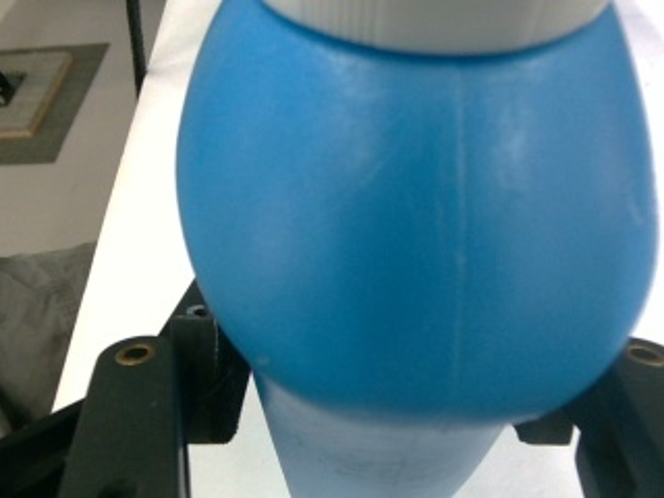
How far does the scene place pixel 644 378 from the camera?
6.7 centimetres

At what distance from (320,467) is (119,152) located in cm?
138.0

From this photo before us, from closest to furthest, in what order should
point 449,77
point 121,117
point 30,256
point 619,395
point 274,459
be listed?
point 449,77
point 619,395
point 274,459
point 30,256
point 121,117

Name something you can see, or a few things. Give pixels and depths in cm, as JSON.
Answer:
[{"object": "bottle", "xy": [420, 208], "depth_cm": 4.8}]

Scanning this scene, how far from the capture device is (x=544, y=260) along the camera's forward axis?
50mm

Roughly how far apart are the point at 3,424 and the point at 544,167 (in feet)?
1.397

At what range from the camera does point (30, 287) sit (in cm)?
38.8

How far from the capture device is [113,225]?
0.303 metres

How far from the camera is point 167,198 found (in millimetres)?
313

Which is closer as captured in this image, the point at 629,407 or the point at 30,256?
the point at 629,407

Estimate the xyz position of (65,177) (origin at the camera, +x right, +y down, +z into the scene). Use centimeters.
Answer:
(-74.6, -20.1, 123.4)

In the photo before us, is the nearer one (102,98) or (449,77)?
(449,77)

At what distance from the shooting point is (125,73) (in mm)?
1488

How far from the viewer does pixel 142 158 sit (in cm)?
33.8

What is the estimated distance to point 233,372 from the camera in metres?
0.080

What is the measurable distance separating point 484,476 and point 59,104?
1.632 meters

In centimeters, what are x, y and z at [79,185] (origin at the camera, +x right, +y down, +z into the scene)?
(-69.1, -17.4, 121.2)

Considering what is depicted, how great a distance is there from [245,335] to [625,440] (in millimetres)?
53
